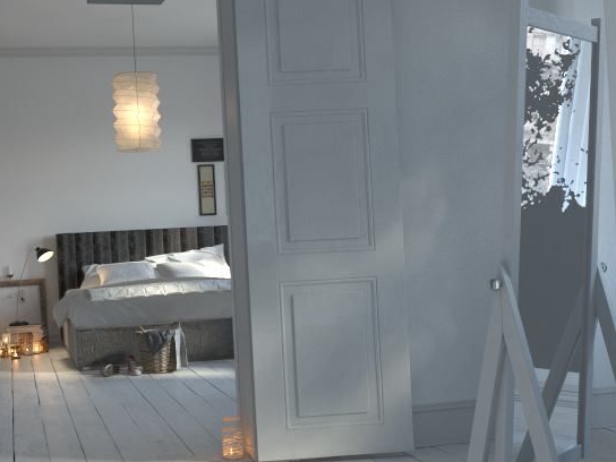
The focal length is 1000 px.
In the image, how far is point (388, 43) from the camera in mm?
4304

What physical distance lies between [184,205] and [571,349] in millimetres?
7517

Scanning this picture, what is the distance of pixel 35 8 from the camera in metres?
7.77

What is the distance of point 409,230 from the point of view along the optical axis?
14.8ft

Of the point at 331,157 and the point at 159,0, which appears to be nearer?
the point at 159,0

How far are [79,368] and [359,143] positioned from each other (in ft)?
13.5

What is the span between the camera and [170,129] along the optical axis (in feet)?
32.2

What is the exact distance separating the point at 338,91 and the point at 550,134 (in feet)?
6.33

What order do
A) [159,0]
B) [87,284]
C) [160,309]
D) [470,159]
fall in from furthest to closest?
[87,284] → [160,309] → [470,159] → [159,0]

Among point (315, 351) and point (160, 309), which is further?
point (160, 309)

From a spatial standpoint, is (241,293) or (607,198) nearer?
(241,293)

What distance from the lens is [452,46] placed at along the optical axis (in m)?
4.58

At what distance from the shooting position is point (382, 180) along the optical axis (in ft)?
14.1

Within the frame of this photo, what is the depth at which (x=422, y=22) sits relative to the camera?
4.54m

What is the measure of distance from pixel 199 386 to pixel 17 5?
132 inches

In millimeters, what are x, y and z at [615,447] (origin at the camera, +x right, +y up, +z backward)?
(1290, -911, -4323)

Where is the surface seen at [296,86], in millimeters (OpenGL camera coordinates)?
(-51, 612, -4249)

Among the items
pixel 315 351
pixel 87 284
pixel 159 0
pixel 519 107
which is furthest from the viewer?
pixel 87 284

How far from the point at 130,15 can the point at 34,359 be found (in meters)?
2.98

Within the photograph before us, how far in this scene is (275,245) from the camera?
4235 mm

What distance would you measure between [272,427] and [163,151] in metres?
5.93

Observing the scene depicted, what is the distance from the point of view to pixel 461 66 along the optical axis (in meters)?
4.59

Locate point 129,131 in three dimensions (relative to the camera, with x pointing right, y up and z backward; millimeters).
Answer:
(-1224, 680, -6823)
